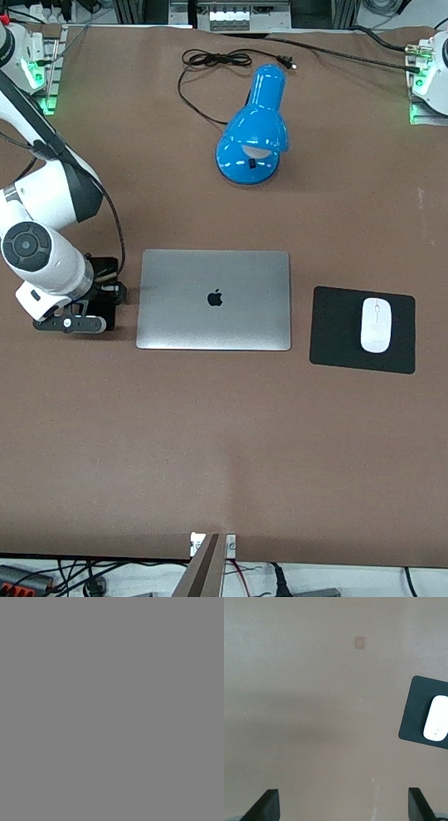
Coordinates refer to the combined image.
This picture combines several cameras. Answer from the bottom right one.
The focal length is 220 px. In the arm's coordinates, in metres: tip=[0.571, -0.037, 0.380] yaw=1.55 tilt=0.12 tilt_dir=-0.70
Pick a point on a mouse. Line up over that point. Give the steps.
Mouse: pixel (439, 718)
Where the gripper would land: (365, 707)
Error right in the image ≈ 0.175 m
Error up in the image ≈ -0.024 m
Image right, in the arm's axes = (cos(yaw), sin(yaw)) = (cos(1.55), sin(1.55)) = (0.021, 1.000)
Image up, in the arm's axes = (-sin(yaw), cos(yaw)) = (-1.000, 0.021)
Move = error right × image right + error up × image up = 0.175 × (0.021, 1.000) + (-0.024) × (-1.000, 0.021) = (0.028, 0.174) m
New position = tip + move = (0.571, -0.037) + (0.028, 0.174) = (0.599, 0.137) m
Distance to move = √(0.028² + 0.174²) = 0.176 m
Lined up to begin with (within 0.02 m)? 0.176 ≥ 0.02, so no
